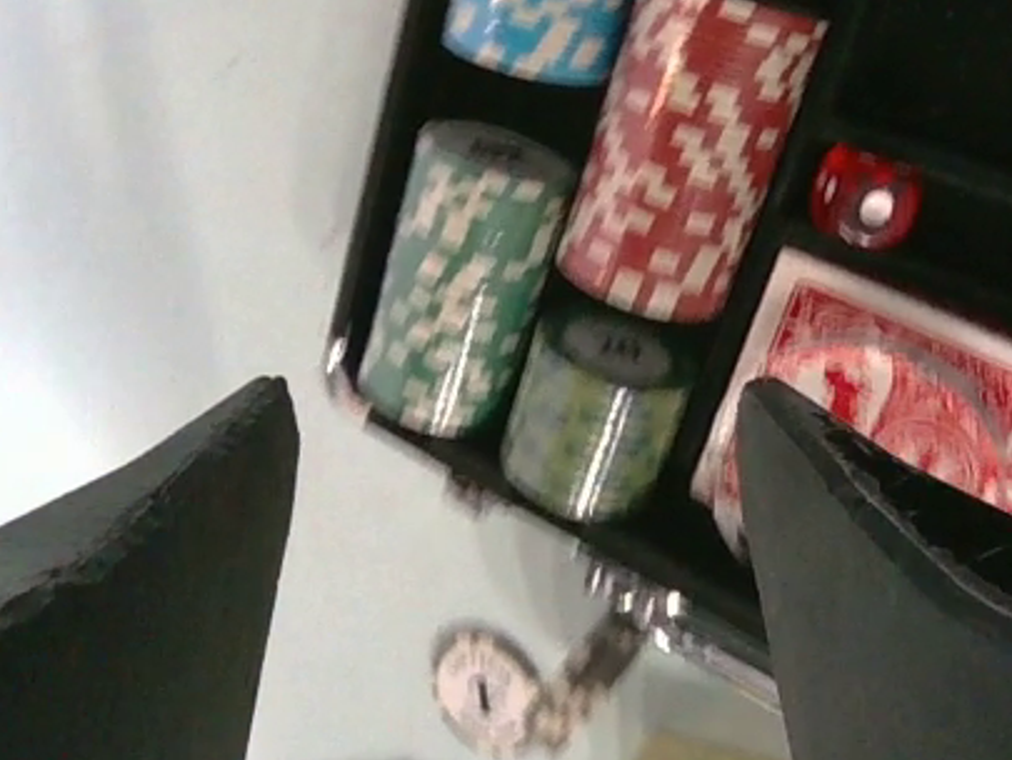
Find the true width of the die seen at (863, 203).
0.021 metres
